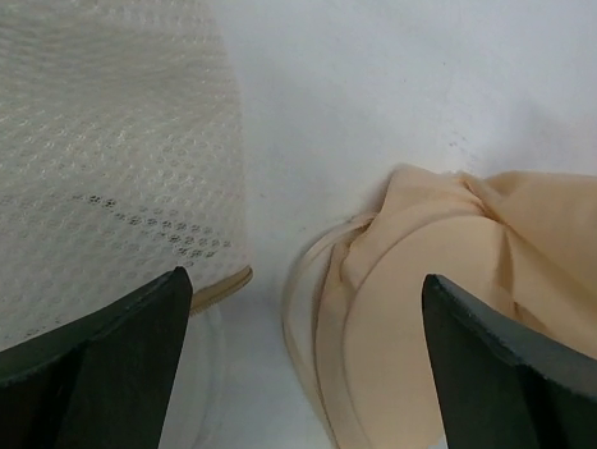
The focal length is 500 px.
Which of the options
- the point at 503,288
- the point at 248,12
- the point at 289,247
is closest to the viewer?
the point at 248,12

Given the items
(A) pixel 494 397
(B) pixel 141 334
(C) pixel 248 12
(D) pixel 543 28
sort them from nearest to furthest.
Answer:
(A) pixel 494 397, (B) pixel 141 334, (C) pixel 248 12, (D) pixel 543 28

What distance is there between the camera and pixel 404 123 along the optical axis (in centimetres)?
26.7

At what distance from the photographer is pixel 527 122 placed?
32.0 centimetres

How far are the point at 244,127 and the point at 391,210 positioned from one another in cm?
8.5

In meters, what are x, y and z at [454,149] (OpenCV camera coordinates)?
(0.091, -0.044, 0.288)

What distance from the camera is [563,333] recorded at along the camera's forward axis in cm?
23.5

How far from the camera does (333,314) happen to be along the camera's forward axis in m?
0.241

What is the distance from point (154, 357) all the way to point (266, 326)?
0.115m

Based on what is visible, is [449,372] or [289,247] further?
[289,247]

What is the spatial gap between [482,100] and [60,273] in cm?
24.5

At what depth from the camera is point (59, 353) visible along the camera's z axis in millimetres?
88

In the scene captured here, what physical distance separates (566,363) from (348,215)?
6.99 inches

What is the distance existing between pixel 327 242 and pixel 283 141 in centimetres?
5.5

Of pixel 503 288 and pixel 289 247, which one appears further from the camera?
pixel 503 288

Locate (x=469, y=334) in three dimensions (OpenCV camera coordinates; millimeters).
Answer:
(35, 23, 101)

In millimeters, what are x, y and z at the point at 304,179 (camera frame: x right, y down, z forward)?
(3, -21, 239)

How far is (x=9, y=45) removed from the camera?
172mm

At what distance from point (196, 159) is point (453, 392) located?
0.389 ft

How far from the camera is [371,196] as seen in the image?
10.22 inches

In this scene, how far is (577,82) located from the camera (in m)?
0.346

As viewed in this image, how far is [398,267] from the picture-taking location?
24.8cm
